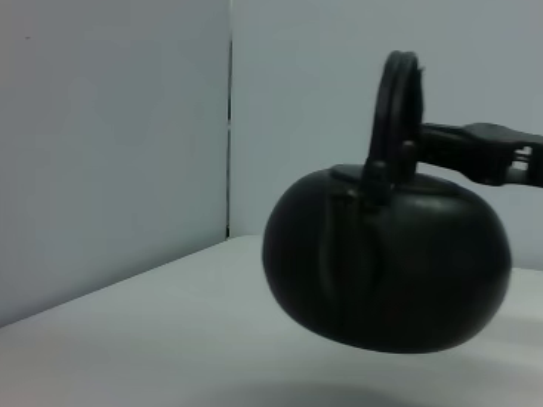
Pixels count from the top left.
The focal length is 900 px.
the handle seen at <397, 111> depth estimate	41.6 cm
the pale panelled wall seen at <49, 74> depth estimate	68.2 cm
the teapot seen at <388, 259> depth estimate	40.9 cm
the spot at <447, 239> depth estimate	41.2 cm
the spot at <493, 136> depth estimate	48.2 cm
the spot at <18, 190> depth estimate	66.0 cm
